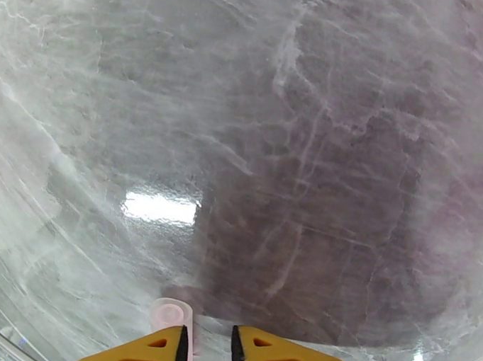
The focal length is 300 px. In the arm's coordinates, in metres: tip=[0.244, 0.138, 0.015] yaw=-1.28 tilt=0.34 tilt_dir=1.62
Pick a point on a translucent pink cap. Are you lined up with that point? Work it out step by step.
Translucent pink cap: pixel (169, 313)
Where the gripper would land: (223, 318)
Offset right in the image ~ -0.020 m
Offset up in the image ~ 0.001 m
Image right, in the arm's axes = (cos(yaw), sin(yaw)) = (cos(-1.28), sin(-1.28)) = (0.287, -0.958)
Image up, in the arm's axes = (-sin(yaw), cos(yaw)) = (0.958, 0.287)
Move = offset right * image right + offset up * image up = -0.020 * (0.287, -0.958) + 0.001 * (0.958, 0.287) = (-0.005, 0.019) m
Target = tip + move = (0.244, 0.138) + (-0.005, 0.019) = (0.239, 0.157) m
Distance to move = sqrt((-0.005)**2 + 0.019**2) = 0.01965 m
Lined up (within 0.02 m)? 0.01965 < 0.02, so yes
